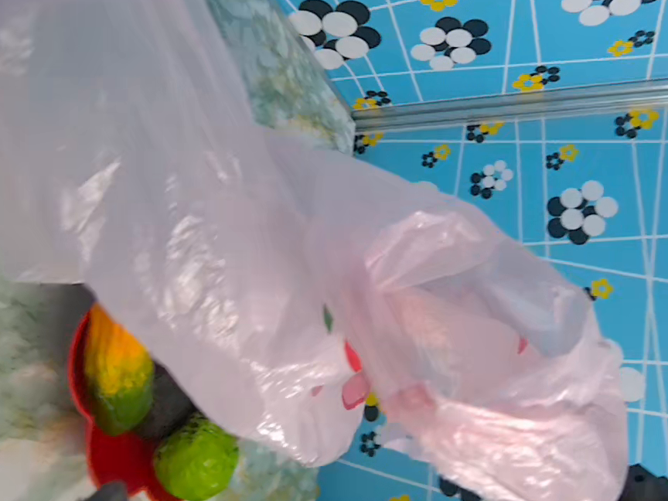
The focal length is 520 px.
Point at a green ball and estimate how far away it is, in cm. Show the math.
Location: (192, 454)
Edge pixels: (165, 439), (229, 483)
Size in the image = √((229 − 165)² + (483 − 439)²) = 78 px
Real size ≈ 6.8 cm
Depth = focal length × real size / size in the image = 520 × 6.8 / 78 = 45.3 cm
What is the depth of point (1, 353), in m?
0.38
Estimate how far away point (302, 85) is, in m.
0.84
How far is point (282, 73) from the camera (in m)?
0.78
